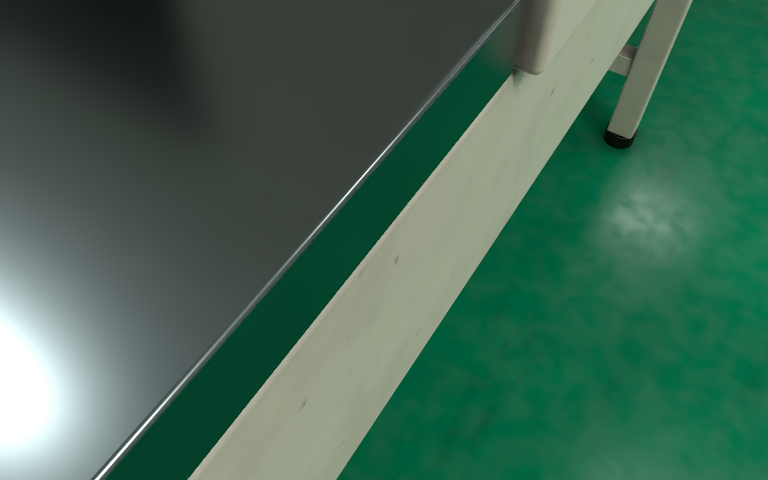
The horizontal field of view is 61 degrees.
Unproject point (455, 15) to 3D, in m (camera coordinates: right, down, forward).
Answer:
(0.026, -0.082, 0.237)

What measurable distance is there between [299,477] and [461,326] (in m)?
0.816

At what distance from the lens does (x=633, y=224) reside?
1.198 m

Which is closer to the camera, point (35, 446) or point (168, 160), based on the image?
point (35, 446)

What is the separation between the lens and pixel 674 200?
123.3cm

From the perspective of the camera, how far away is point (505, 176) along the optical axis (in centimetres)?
36.1

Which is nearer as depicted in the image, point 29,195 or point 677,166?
point 29,195

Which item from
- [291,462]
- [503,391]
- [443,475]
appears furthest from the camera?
[503,391]

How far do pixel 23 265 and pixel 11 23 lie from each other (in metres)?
0.112

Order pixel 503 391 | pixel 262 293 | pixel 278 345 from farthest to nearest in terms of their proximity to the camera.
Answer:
pixel 503 391 → pixel 278 345 → pixel 262 293

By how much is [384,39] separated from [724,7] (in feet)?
5.548

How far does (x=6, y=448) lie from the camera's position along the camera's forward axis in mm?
142

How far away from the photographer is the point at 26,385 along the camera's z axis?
150 mm

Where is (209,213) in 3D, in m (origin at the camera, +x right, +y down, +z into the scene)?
(-0.049, -0.007, 0.181)

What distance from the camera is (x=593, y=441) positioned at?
95.5cm

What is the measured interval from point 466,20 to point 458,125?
0.038 metres

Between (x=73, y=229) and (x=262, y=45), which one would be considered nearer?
(x=73, y=229)

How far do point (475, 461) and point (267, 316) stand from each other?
83.6 cm

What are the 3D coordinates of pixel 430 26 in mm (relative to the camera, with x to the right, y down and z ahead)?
(17, -77, 233)

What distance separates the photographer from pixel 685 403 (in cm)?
99.1

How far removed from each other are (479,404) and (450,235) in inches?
28.82

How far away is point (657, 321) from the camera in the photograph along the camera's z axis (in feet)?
3.531

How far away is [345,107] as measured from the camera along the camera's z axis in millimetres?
207
